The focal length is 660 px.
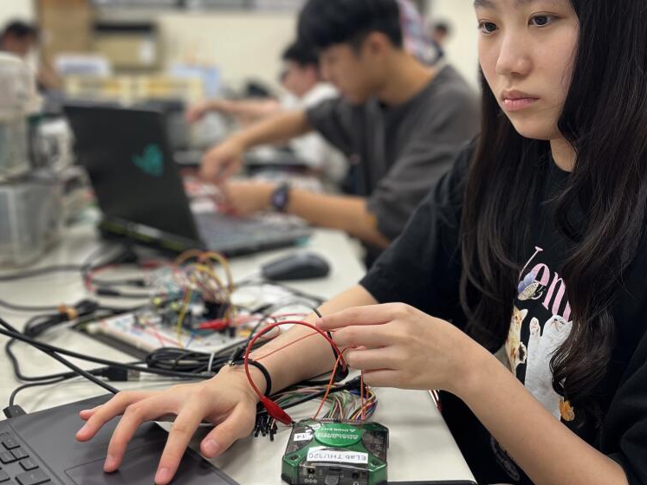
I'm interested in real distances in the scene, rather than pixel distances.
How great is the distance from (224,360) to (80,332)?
11.8 inches

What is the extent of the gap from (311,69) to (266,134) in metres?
1.25

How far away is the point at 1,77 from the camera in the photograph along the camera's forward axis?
1330 millimetres

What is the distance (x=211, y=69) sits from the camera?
4.07 meters

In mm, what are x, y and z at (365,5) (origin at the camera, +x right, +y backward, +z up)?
(108, -1681, 604)

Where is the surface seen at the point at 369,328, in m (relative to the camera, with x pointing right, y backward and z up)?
(0.04, -0.64, -0.08)

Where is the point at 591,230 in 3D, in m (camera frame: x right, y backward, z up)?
(0.29, -0.71, 0.01)

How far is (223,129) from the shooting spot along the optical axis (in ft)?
10.7

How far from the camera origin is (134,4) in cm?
627

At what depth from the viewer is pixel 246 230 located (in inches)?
61.2

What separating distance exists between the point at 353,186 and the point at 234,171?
449 mm

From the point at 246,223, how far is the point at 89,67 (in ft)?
8.22

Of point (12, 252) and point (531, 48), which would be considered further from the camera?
point (12, 252)

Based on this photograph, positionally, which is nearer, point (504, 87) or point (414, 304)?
point (504, 87)

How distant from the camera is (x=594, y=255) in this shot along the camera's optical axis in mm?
684

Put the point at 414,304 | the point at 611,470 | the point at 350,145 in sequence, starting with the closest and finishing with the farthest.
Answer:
the point at 611,470
the point at 414,304
the point at 350,145

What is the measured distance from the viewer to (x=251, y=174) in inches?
102

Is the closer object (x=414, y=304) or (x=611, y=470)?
(x=611, y=470)

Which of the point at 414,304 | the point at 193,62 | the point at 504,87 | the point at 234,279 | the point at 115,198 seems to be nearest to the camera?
the point at 504,87

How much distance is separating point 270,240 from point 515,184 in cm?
72

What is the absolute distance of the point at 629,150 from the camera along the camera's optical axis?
0.69 metres

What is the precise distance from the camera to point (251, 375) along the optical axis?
73 cm

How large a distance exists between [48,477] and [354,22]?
4.55 ft
